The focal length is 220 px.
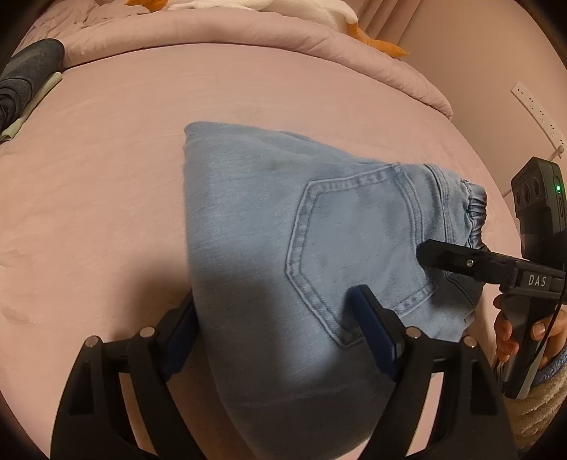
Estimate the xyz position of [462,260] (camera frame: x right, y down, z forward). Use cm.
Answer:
(11.5, 1.9, 10.3)

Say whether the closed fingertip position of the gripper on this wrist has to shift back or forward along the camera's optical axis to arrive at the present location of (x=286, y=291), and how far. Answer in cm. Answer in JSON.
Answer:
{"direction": "back", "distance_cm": 2.9}

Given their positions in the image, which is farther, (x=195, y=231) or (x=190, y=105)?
(x=190, y=105)

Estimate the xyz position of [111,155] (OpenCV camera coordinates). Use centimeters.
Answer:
(-14.0, -6.2, 12.9)

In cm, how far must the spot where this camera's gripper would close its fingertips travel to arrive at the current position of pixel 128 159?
15.2

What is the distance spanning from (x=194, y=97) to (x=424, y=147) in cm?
35.2

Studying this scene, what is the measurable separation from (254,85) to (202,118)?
10.3cm

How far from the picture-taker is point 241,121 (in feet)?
0.607

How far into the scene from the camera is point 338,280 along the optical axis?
4.33 inches

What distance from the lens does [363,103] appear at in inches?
11.62

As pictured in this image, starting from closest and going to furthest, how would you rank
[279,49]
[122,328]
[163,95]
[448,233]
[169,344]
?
[169,344], [122,328], [448,233], [163,95], [279,49]

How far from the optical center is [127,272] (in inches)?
3.99

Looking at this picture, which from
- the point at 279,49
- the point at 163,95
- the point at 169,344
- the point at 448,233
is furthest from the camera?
the point at 279,49

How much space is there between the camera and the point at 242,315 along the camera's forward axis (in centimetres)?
9.2

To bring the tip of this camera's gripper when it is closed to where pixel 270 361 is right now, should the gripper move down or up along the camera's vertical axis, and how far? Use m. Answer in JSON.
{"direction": "down", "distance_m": 0.024}

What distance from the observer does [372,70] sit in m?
0.410

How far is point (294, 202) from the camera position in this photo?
11.4 centimetres

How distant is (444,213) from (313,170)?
0.102m

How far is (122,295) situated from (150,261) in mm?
28

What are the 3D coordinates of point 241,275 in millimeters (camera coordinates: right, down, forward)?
(-19, 20, 99)

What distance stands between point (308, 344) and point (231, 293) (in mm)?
44

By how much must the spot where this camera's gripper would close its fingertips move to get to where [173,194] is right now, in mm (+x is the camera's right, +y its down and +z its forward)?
(-74, -60, 2)

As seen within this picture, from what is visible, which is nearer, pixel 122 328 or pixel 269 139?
pixel 122 328

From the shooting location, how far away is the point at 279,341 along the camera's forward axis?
0.091 metres

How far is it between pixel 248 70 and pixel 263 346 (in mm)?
325

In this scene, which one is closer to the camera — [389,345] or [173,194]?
[389,345]

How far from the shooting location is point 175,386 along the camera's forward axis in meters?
0.083
